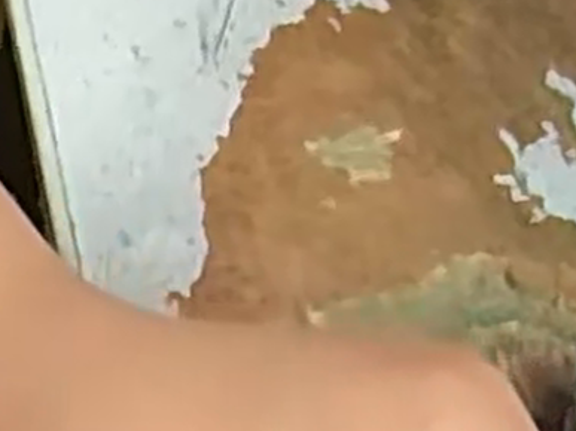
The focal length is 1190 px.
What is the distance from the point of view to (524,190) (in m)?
0.308

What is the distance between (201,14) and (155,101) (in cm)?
2.8

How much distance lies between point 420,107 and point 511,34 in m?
0.034

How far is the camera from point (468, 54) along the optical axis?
1.040ft

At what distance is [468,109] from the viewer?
1.028 feet

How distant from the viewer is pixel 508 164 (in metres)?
0.310

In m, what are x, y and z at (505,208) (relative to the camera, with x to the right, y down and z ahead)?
(0.054, -0.002, 0.306)

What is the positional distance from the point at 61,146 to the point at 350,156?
0.241ft

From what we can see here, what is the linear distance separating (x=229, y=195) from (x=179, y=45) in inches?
1.71

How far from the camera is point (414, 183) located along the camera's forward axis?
305mm

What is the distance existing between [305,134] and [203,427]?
14.1cm

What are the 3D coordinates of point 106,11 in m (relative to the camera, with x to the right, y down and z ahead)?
(-0.048, -0.054, 0.307)

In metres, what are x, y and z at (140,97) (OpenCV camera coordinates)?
(-0.038, -0.030, 0.302)

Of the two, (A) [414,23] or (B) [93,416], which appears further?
(A) [414,23]

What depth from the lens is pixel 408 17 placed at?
320 millimetres

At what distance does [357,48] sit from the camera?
0.316 meters

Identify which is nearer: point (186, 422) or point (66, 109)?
point (186, 422)

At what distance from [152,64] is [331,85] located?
0.154 ft

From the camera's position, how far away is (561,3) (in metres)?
0.324

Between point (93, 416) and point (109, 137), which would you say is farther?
point (109, 137)

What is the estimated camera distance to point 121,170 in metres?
0.296
